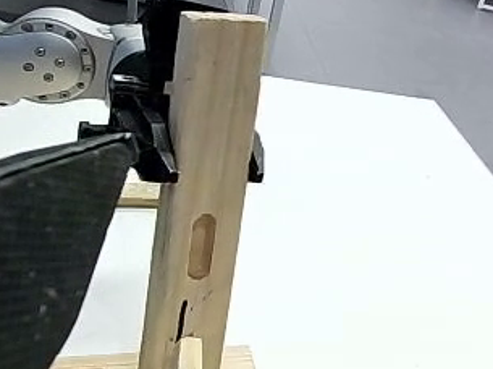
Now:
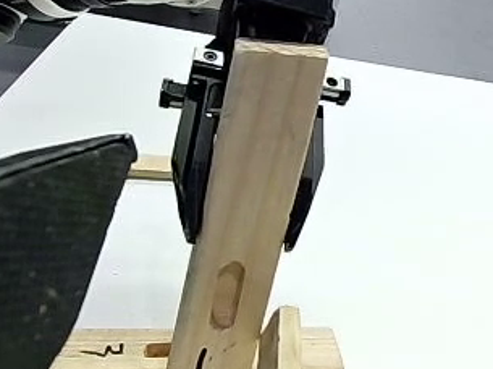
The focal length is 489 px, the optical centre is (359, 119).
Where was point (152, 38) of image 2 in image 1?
hidden
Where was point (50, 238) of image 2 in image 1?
on the gripper
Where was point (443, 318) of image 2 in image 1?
[366, 329]
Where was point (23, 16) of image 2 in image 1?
moved
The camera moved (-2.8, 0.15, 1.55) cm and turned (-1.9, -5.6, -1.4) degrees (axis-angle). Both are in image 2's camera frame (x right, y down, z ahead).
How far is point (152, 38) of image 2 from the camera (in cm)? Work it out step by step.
Same point in image 1: hidden, so can't triangulate
Depth ~ 73.0 cm
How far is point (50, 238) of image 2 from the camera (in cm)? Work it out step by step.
Same point in image 1: it moves with the camera, so can't triangulate
Depth ~ 7.0 cm
